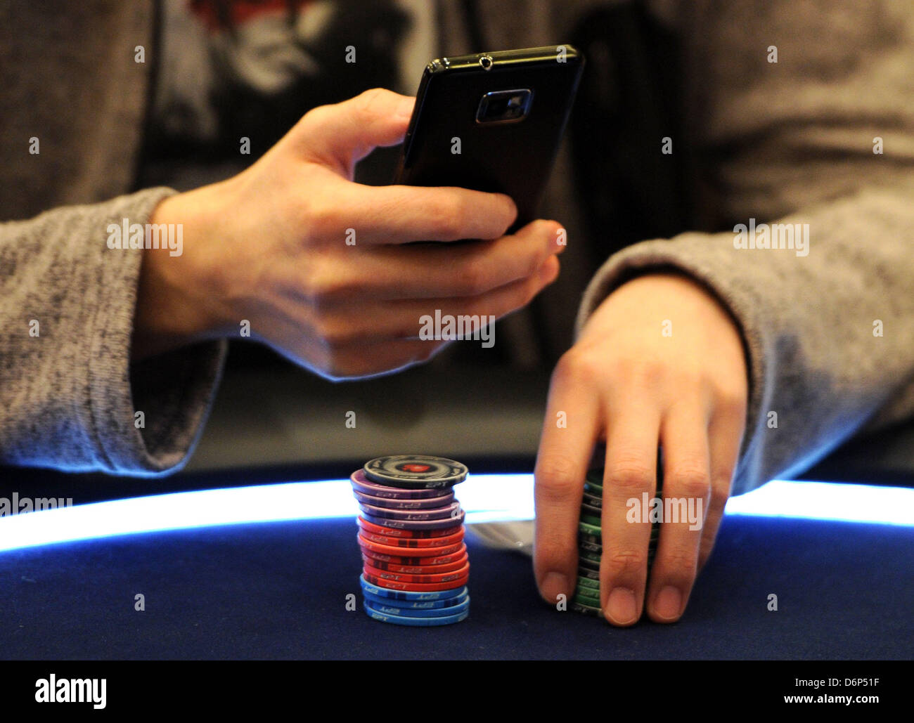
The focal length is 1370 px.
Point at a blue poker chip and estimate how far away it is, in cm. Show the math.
Location: (417, 612)
Opposite edges: (365, 606), (467, 610)
Size in the image = √((467 - 365)² + (610 - 606)²) = 102 px
True size ≈ 3.7 cm
Depth = focal length × true size / size in the image = 1370 × 3.7 / 102 = 49.7 cm
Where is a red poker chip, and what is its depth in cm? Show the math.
Location: (413, 539)
Opposite edges: (359, 533), (460, 540)
Size in the image = √((460 - 359)² + (540 - 533)²) = 101 px
True size ≈ 3.8 cm
Depth = focal length × true size / size in the image = 1370 × 3.8 / 101 = 51.5 cm
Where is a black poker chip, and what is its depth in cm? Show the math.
Location: (415, 471)
Opposite edges: (363, 469), (466, 473)
Size in the image = √((466 - 363)² + (473 - 469)²) = 103 px
True size ≈ 4.0 cm
Depth = focal length × true size / size in the image = 1370 × 4.0 / 103 = 53.2 cm
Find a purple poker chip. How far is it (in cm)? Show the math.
Location: (416, 522)
Opposite edges: (362, 516), (462, 522)
Size in the image = √((462 - 362)² + (522 - 516)²) = 100 px
True size ≈ 3.8 cm
Depth = focal length × true size / size in the image = 1370 × 3.8 / 100 = 52.1 cm
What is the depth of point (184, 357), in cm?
64.0
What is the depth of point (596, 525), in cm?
51.8
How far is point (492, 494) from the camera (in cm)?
64.2
